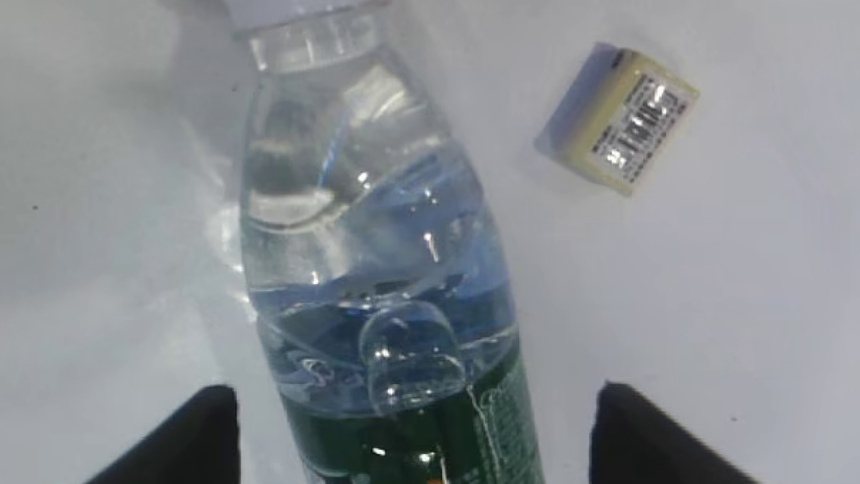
Are the gripper and the bottle aligned to within 0.87 centimetres? No.
Must the jaws be moved left so they line up with the small eraser? No.
Compute the distance along the gripper's forward axis from the finger tips to the small eraser. Use cm. Roughly is fine. Say it as you would aloud. Eight centimetres.
Estimate how far from the lens the bottle is. Use cm. Roughly is fine. Say it as you would aloud. Fourteen centimetres.
